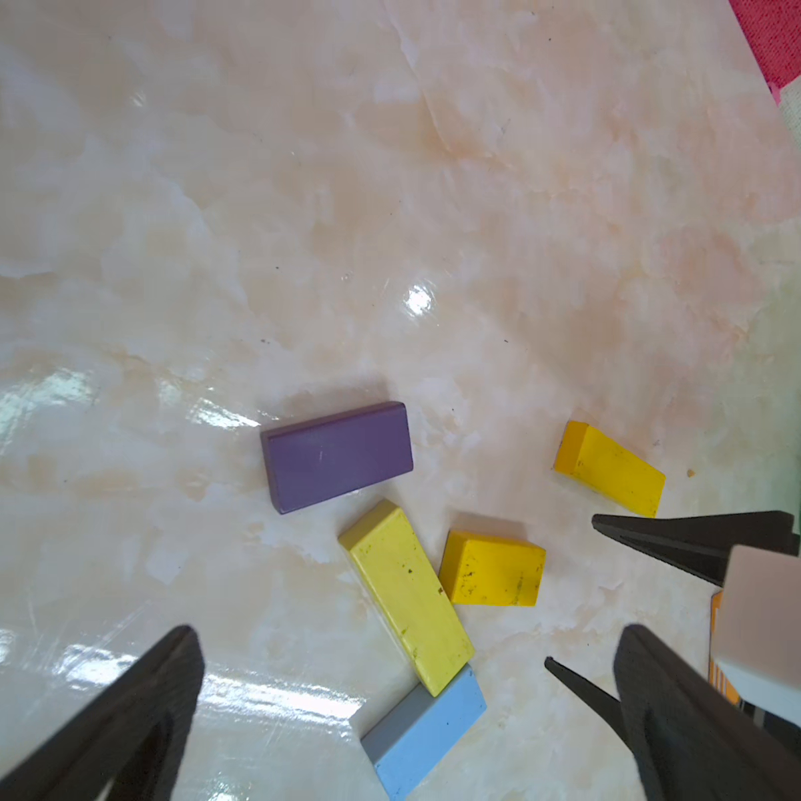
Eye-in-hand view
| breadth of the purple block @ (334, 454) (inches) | 1.2 |
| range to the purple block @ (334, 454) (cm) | 18.0 |
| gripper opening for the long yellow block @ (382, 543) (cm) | 2.9 |
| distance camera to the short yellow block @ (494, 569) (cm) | 23.2 |
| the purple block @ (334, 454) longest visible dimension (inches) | 2.4 |
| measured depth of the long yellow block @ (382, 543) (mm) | 195 |
